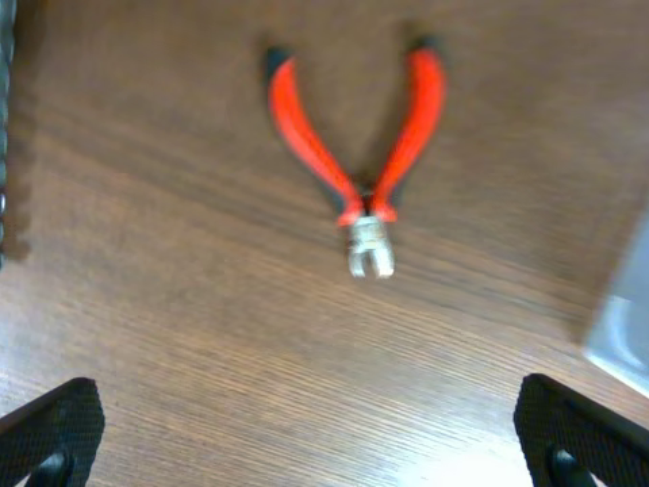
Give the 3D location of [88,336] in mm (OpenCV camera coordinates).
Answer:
(-109, 43, 198)

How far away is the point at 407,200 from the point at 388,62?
0.064 metres

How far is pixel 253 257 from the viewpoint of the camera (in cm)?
20.3

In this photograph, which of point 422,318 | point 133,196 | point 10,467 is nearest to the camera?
point 10,467

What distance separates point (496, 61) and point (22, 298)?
0.800 ft

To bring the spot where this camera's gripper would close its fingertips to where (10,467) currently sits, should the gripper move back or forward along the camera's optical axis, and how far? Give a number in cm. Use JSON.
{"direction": "back", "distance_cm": 2.9}

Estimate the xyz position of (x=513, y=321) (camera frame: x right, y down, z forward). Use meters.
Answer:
(0.094, 0.039, 0.220)

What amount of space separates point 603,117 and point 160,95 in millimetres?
210

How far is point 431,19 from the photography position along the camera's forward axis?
7.94 inches

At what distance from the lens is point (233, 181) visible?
0.199 meters

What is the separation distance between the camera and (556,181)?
0.216m

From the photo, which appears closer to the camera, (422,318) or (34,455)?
(34,455)

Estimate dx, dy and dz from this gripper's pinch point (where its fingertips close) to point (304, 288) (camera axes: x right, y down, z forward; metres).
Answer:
(-0.006, -0.013, 0.112)

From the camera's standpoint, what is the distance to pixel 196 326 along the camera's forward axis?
20.3 cm

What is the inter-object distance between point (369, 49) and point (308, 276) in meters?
0.108

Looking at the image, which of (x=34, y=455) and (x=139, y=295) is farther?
(x=139, y=295)

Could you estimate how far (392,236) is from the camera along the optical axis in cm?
20.9

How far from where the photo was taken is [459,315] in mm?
217

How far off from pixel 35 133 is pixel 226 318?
0.384ft

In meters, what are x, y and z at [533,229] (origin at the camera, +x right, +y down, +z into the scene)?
(0.102, -0.007, 0.217)

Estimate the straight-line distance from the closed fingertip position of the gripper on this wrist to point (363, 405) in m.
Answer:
0.131

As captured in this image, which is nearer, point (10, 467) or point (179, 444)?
point (10, 467)

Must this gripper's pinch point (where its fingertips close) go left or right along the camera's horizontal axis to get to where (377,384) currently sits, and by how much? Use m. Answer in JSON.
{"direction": "right", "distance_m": 0.029}

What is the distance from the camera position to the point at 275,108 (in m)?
0.191

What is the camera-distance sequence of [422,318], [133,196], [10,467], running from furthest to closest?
[422,318] > [133,196] > [10,467]

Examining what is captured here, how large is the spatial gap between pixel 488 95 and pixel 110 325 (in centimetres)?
20.6

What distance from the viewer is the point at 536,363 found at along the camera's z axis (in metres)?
0.224
